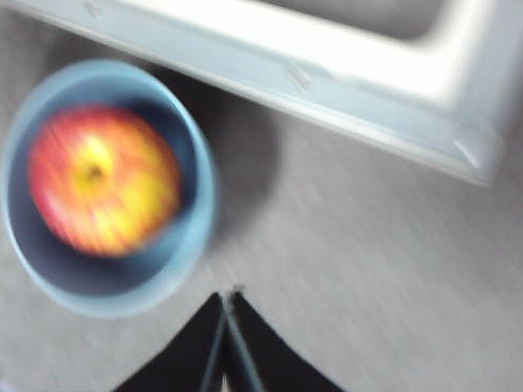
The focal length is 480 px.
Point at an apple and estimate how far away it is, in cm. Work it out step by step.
Location: (103, 171)
Edges: (46, 123), (157, 234)
Apparent size = sqrt((157 - 46)**2 + (234 - 123)**2) = 157 px
Actual size ~ 8.2 cm
Depth = focal length * actual size / apparent size = 480 * 8.2 / 157 = 25.1 cm
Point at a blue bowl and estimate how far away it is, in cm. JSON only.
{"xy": [110, 288], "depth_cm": 25.2}
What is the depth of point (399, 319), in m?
0.245
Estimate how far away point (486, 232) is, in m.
0.233
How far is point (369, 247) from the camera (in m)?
0.250
